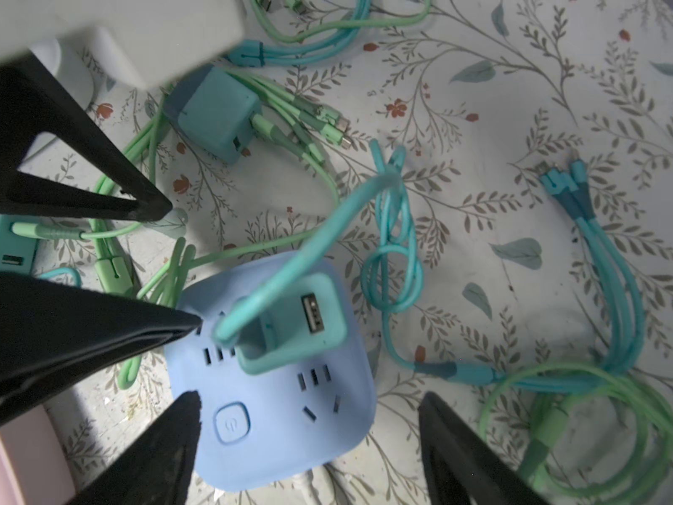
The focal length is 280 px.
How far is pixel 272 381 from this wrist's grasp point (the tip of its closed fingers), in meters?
0.049

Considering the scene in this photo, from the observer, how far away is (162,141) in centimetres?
18.2

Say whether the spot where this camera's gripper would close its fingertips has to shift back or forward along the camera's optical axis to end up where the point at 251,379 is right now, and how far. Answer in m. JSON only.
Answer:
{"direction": "forward", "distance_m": 0.042}

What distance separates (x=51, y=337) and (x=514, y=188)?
23.2cm

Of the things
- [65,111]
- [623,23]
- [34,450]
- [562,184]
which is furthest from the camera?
[623,23]

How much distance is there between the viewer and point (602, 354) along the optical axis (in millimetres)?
183

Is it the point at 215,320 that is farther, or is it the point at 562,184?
the point at 562,184

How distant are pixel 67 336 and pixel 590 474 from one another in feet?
0.830

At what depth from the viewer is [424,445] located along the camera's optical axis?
9.4 cm

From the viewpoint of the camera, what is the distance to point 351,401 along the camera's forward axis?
0.140 meters

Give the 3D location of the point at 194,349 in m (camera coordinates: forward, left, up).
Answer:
(0.137, 0.072, -0.045)

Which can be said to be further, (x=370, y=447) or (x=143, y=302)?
(x=370, y=447)

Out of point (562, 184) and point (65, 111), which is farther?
point (562, 184)

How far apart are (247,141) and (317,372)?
0.141m

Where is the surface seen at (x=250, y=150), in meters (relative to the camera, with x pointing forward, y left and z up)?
(0.185, 0.059, 0.065)

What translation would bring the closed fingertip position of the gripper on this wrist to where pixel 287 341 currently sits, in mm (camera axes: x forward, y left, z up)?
(1, 7, 20)

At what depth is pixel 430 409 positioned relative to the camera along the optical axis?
0.089 m

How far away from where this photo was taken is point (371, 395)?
14.2cm

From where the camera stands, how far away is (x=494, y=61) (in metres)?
0.206

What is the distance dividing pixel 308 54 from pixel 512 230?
0.571ft

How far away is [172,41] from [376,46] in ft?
0.631

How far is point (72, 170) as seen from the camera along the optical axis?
17.4cm

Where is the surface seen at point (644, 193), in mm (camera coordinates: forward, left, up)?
(199, -195, 36)

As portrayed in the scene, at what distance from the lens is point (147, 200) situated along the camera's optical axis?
0.132 metres

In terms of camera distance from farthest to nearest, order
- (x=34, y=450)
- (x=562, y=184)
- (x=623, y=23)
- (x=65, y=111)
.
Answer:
(x=623, y=23) > (x=562, y=184) > (x=34, y=450) > (x=65, y=111)

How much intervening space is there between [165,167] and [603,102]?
0.298 m

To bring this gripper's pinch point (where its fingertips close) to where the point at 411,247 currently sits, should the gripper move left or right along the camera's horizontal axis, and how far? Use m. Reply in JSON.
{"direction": "right", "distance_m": 0.043}
